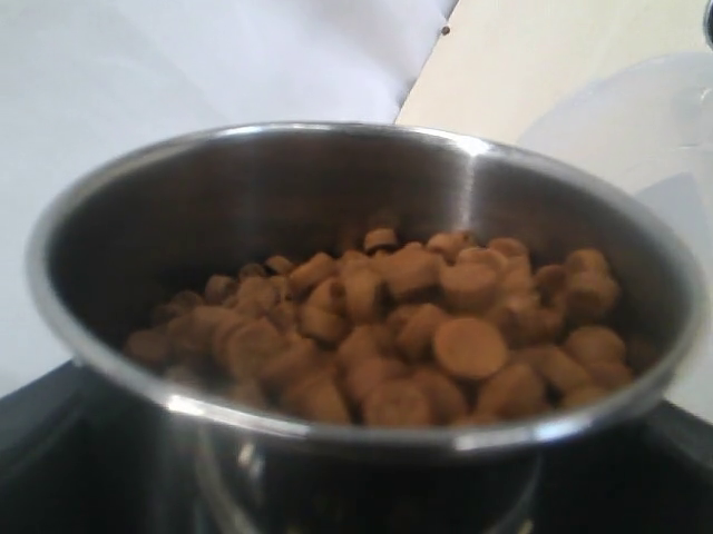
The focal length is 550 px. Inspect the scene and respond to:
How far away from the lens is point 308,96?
1.341 feet

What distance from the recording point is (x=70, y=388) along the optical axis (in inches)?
2.84

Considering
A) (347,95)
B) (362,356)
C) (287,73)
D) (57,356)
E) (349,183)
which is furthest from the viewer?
(347,95)

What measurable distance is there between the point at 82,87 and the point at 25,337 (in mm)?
146

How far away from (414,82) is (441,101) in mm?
43

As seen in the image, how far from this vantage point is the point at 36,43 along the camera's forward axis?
0.288m

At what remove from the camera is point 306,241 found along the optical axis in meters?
0.142

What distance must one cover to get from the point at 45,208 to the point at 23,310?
5.9cm

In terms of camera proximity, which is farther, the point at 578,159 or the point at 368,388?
the point at 578,159

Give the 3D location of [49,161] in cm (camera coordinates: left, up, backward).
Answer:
(16.8, 4.4, -30.5)

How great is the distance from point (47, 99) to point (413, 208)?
9.81 inches

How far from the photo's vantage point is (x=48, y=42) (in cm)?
29.2

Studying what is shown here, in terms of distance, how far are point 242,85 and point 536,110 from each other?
0.677 feet

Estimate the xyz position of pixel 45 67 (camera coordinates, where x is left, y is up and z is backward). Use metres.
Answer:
(0.164, 0.093, -0.294)

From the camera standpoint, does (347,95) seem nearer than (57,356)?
No

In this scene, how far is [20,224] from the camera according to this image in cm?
30.2

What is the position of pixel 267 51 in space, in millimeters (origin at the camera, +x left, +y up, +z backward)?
(59, 131, -378)

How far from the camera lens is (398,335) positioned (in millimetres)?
99

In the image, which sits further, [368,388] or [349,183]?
[349,183]

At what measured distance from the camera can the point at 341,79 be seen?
0.426 meters

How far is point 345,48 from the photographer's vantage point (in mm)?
423

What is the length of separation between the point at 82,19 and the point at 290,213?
235 millimetres

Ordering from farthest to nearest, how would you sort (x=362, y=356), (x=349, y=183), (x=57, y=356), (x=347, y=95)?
(x=347, y=95), (x=57, y=356), (x=349, y=183), (x=362, y=356)
